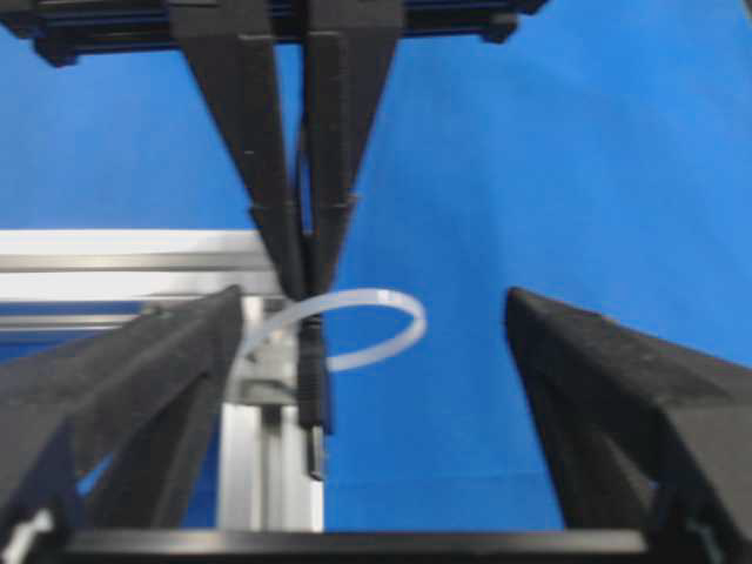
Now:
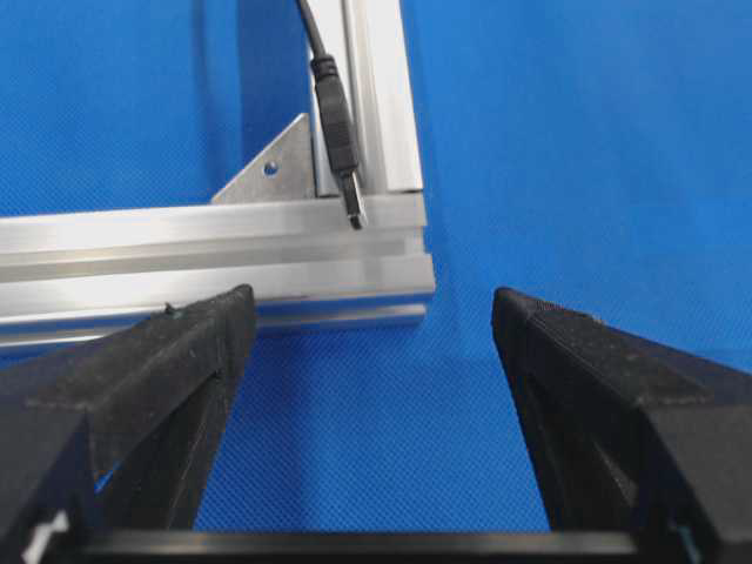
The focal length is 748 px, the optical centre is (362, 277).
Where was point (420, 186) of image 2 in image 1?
out of view
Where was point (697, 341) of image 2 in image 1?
out of view
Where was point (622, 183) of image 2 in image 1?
out of view
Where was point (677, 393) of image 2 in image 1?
on the gripper
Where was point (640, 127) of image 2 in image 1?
out of view
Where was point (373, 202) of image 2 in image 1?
out of view
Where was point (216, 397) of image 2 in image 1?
on the gripper
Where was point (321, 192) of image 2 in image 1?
out of view
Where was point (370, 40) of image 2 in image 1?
out of view
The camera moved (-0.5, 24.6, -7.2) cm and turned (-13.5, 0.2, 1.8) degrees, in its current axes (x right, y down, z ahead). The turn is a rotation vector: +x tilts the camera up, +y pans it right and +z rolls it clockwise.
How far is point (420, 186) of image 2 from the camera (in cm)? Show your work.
Match in image 1: out of view, so can't triangulate
Depth ≈ 21.6 cm
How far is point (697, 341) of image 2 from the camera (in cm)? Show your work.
Match in image 1: out of view, so can't triangulate
Depth ≈ 22.7 cm
